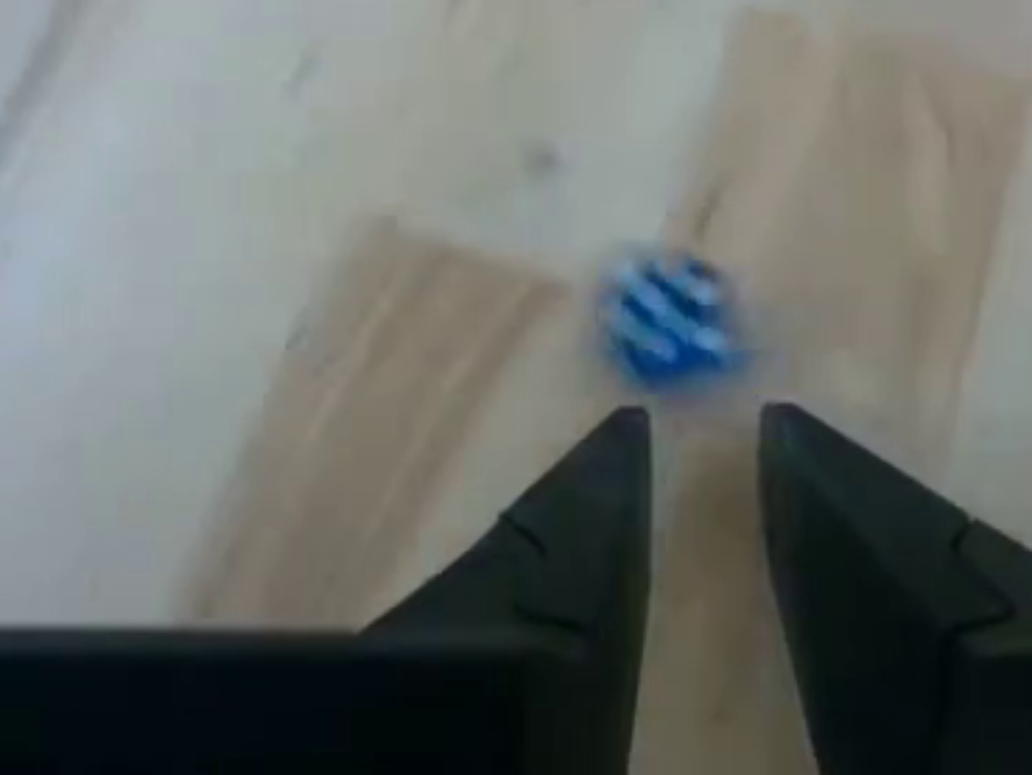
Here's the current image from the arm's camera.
Tell me the distance from the camera to the little blue die at (675,311). I need it in m. Just the number.
Answer: 0.112
How wide does the hand have to open to take the little blue die at (675,311) (m)? Just the number.
Answer: 0.018
